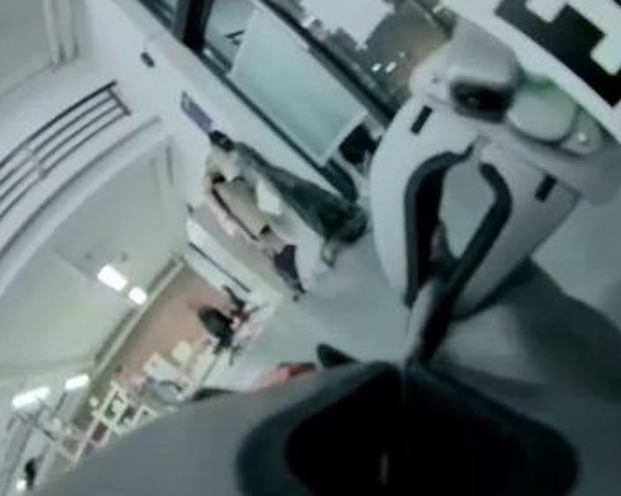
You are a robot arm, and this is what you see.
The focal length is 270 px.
how far is it the surface at (205, 267) to the surface at (517, 256)
A rough figure will do. 666 centimetres
What's the as-the-crow-flies distance from the surface at (480, 313) to the surface at (304, 225)? A rough figure will do. 213 centimetres
Camera distance of the surface at (480, 313)? A rough figure will do. 12 centimetres
Which of the two, the surface at (521, 50) or the surface at (205, 267), is further from the camera? The surface at (205, 267)
the surface at (216, 168) or the surface at (517, 256) nearer to camera The surface at (517, 256)
Next, the distance between the surface at (521, 50) and the surface at (216, 67). A rough figure will do. 322 centimetres
Find the depth of the surface at (216, 67). A rough figure will do. 250 centimetres
